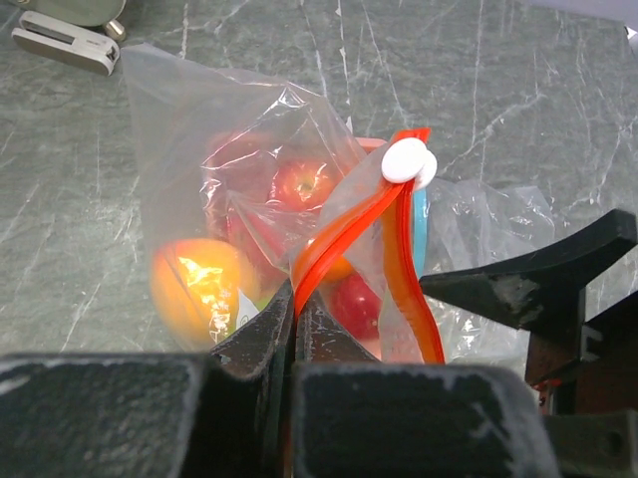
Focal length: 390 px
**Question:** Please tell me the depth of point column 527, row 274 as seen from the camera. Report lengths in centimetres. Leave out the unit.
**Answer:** 21.9

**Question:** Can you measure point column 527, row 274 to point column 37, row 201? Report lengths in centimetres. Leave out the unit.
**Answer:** 47.0

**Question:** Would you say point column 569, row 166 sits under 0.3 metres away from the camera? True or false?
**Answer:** false

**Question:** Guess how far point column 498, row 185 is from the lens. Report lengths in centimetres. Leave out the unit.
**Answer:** 58.2

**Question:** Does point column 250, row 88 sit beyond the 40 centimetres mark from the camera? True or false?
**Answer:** true

